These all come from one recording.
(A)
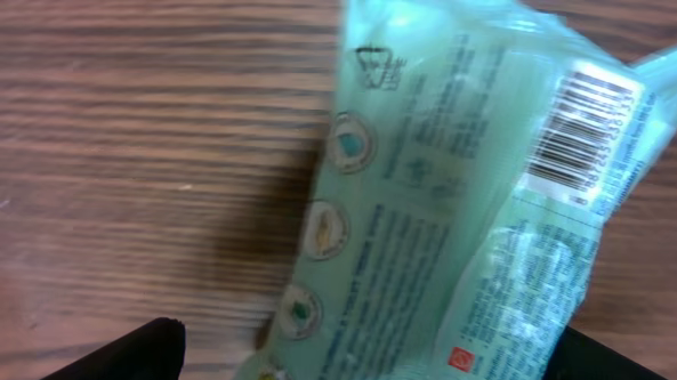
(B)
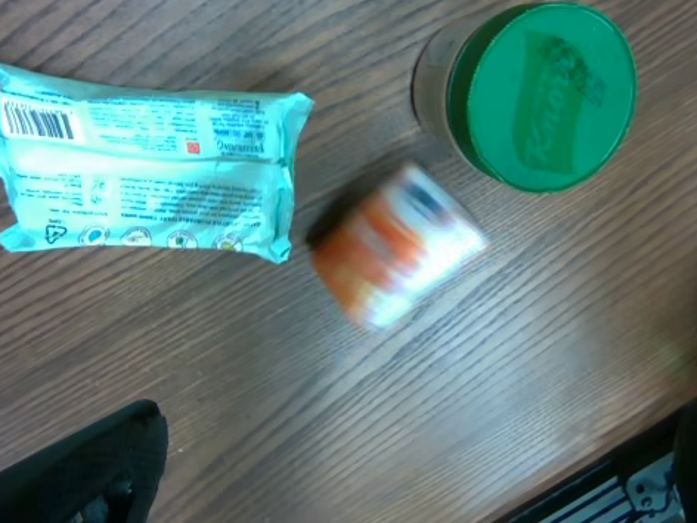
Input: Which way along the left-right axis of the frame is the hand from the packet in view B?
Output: right
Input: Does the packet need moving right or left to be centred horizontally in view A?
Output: left
